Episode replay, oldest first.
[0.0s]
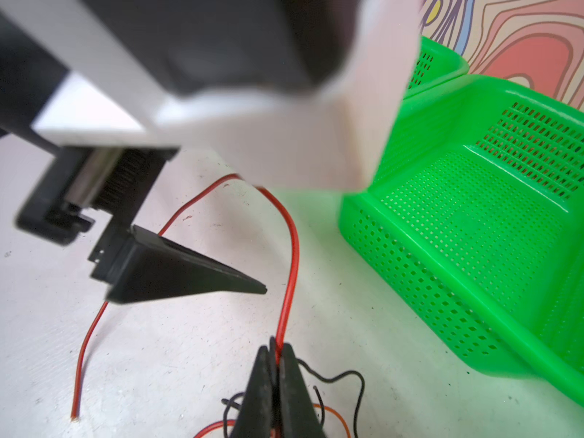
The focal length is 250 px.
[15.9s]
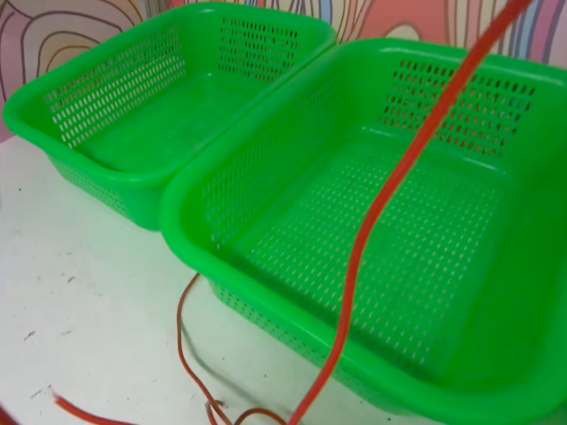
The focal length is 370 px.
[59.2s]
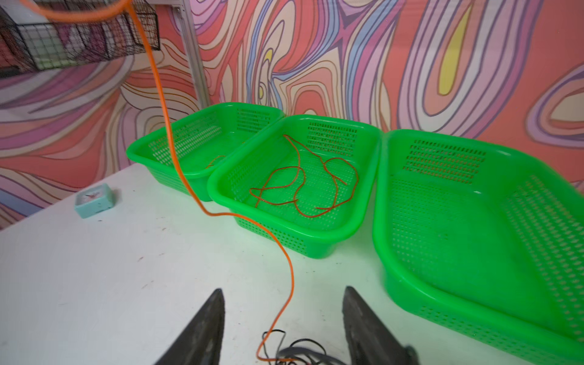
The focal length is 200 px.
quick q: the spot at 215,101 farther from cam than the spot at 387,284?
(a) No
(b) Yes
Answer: (b) Yes
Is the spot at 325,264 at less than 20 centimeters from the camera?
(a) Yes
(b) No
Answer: (b) No
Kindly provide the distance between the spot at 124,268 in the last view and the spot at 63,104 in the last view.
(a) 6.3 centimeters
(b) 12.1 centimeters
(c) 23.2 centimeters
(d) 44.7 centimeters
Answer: (d) 44.7 centimeters
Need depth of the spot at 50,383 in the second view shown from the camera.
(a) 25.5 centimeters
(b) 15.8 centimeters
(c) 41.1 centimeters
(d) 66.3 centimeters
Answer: (a) 25.5 centimeters
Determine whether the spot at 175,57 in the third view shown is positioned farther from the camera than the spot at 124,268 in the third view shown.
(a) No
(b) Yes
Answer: (b) Yes
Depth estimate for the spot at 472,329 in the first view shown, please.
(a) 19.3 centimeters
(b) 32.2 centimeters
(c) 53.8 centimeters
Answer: (a) 19.3 centimeters
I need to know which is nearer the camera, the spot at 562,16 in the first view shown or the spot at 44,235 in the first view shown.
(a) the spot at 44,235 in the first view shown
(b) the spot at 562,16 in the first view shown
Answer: (a) the spot at 44,235 in the first view shown
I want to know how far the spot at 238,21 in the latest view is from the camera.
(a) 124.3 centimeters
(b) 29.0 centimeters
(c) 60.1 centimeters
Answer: (c) 60.1 centimeters
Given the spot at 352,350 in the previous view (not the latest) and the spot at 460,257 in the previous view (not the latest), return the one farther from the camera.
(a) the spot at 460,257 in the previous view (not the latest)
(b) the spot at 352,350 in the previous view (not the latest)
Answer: (a) the spot at 460,257 in the previous view (not the latest)
